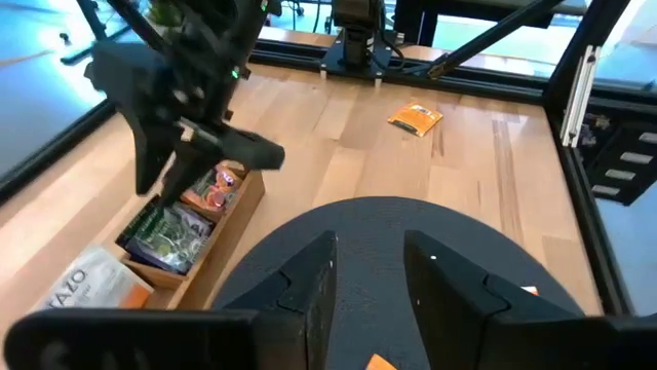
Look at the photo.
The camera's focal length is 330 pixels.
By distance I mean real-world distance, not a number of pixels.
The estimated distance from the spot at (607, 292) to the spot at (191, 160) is 44.4 cm.
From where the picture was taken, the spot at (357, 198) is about 43.8 cm away.
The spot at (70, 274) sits 26.9 cm from the camera.
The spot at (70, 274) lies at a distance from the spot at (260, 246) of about 17.7 cm.
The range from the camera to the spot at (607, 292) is 35.1 cm.
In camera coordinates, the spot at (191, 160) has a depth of 29.1 cm.
